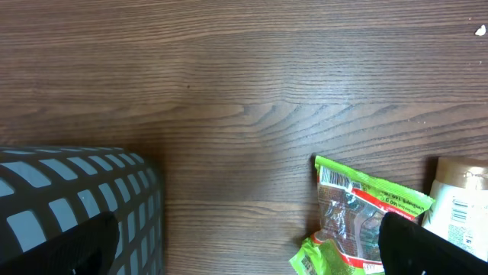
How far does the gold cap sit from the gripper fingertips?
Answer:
Approx. 28.6 centimeters
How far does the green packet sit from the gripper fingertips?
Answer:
Approx. 22.0 centimeters
